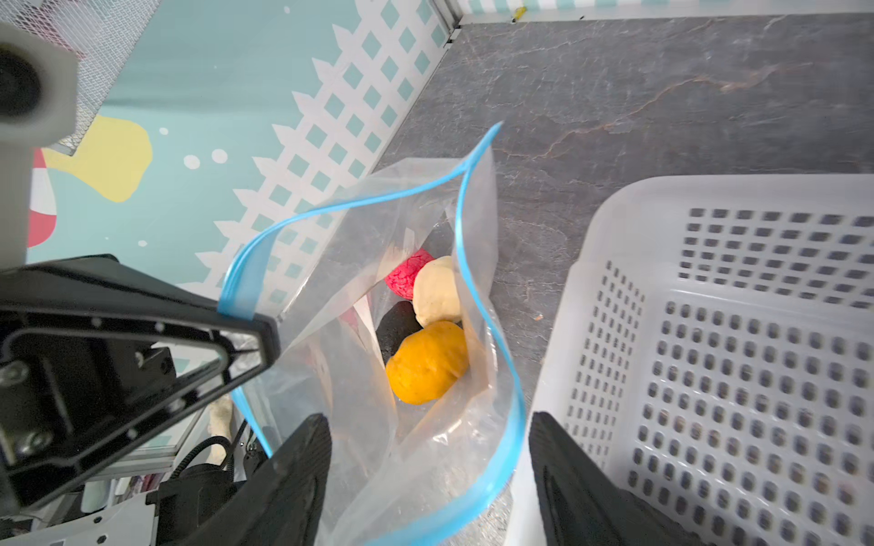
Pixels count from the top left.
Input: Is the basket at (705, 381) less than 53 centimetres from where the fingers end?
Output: yes
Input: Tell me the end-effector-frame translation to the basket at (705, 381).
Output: 20.8 centimetres to the right, 9.1 centimetres down, 10.2 centimetres forward
